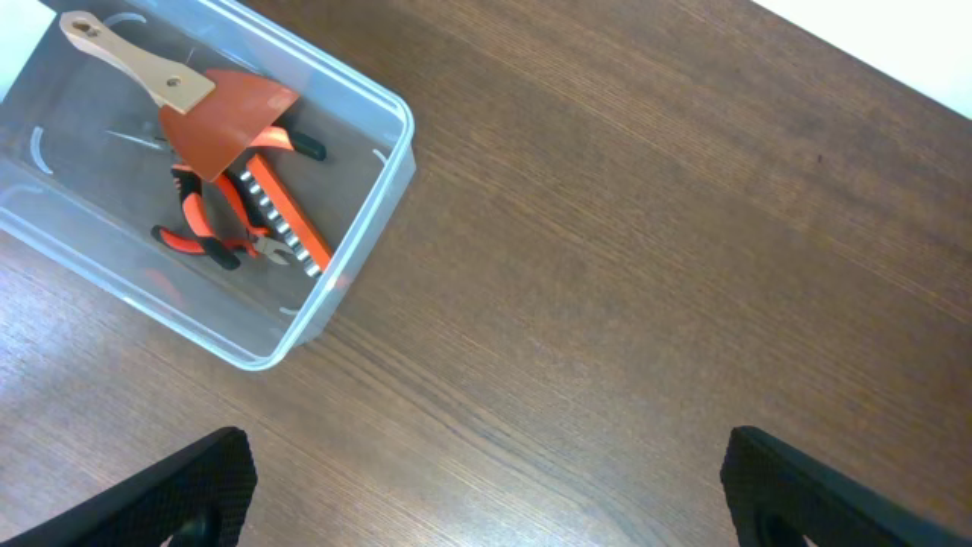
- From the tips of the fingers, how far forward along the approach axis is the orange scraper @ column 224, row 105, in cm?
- 32 centimetres
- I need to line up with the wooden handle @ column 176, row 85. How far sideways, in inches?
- 9 inches to the left
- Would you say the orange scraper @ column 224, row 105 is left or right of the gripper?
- left
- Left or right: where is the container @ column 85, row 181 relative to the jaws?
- left
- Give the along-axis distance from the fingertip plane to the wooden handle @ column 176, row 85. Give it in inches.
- 13 inches
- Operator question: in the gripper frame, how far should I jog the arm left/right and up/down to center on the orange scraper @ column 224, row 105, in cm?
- 20 centimetres to the left; 3 centimetres up
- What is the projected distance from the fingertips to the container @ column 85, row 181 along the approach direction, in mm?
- 313 millimetres
